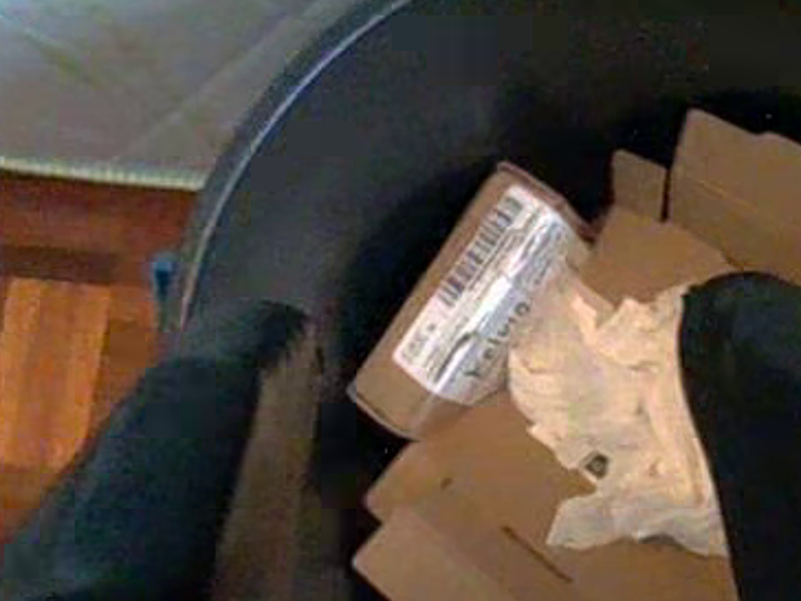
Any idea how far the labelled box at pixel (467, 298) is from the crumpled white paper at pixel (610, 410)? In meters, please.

0.077m

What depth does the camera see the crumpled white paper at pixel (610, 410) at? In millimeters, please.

378mm

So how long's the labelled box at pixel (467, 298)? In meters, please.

0.124m

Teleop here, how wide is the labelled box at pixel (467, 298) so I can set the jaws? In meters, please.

0.046m

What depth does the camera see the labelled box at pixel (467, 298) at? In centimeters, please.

38.1cm

